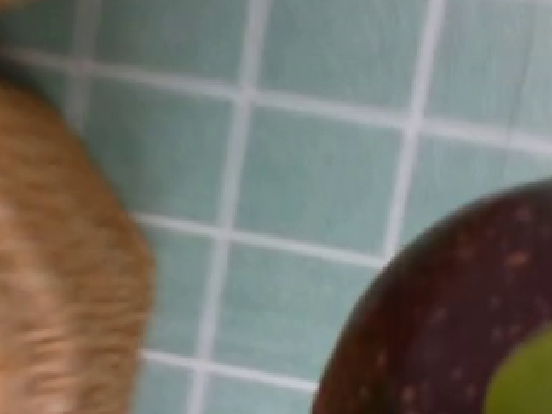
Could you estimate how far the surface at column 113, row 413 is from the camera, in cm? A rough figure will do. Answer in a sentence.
I'd estimate 26cm.
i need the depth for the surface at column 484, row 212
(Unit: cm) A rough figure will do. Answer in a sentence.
The surface at column 484, row 212 sits about 12cm away.
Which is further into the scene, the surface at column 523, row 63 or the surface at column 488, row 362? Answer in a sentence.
I'd go with the surface at column 523, row 63.
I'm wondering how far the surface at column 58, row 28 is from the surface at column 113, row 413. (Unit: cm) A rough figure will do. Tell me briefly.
Estimated: 11cm.
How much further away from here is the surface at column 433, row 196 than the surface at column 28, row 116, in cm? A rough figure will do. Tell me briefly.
4cm.
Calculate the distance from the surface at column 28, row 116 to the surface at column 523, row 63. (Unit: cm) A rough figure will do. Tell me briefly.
Roughly 13cm in a straight line.
